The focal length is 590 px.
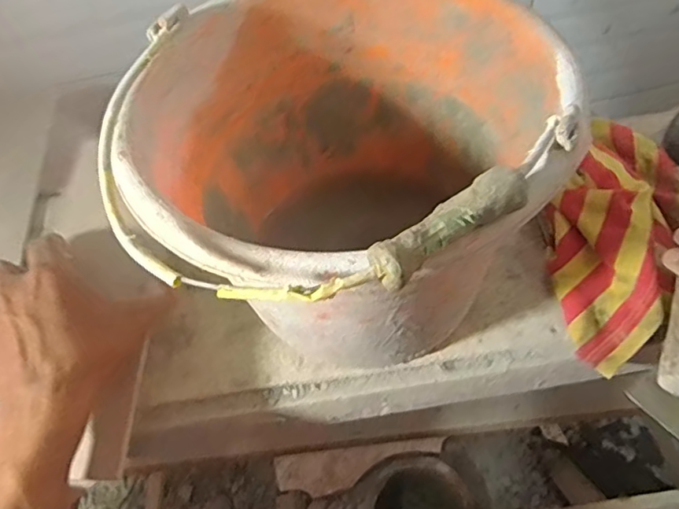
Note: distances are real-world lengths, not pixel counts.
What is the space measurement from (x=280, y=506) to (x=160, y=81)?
4.374 feet

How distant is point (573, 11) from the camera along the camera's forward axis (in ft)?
2.819

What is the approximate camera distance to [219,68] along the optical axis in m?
0.426

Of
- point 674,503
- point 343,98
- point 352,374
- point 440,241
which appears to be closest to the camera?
point 440,241

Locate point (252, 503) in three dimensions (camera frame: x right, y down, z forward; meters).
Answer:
(-0.216, 0.631, 1.503)

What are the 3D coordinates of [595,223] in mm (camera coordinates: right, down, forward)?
(198, -24, 439)

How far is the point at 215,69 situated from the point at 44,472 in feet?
0.905

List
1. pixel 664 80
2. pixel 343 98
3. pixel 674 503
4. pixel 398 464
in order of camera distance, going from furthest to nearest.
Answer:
pixel 398 464 > pixel 664 80 > pixel 674 503 > pixel 343 98

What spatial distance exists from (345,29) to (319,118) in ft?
0.254

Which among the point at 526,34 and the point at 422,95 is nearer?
the point at 526,34

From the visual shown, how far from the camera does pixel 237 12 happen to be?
0.421 m

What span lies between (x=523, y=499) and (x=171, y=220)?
4.704ft

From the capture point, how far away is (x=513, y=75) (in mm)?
402

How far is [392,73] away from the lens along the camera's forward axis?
48.0 centimetres

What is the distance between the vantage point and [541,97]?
0.373 metres

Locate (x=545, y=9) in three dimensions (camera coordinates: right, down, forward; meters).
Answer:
(0.307, -0.364, 0.851)

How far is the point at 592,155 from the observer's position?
0.479 m

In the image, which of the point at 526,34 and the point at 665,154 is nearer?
the point at 526,34

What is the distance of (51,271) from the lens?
16.03 inches

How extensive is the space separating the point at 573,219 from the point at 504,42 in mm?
148

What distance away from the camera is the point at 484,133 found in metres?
0.454

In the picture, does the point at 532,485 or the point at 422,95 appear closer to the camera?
the point at 422,95
